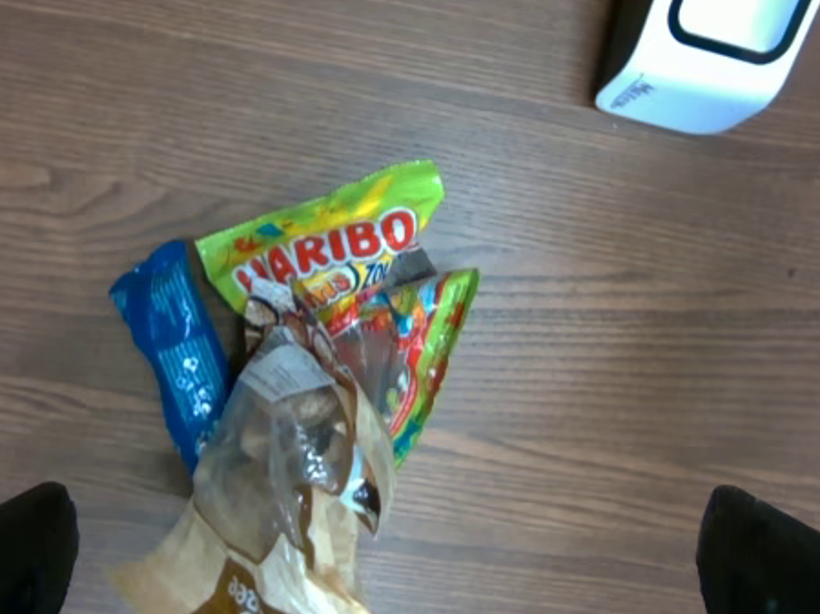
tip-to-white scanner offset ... right by 0.174 meters, up by 0.067 meters, forward by 0.274 meters
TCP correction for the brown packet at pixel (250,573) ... left by 0.059 meters, down by 0.156 meters
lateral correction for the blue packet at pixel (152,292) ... left
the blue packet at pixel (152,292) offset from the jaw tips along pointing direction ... 0.204 meters
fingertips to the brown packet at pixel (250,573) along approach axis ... 0.119 meters
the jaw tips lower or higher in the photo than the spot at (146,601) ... higher
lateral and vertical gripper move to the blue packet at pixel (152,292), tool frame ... left by 0.116 meters, down by 0.053 meters
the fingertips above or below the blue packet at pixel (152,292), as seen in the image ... below
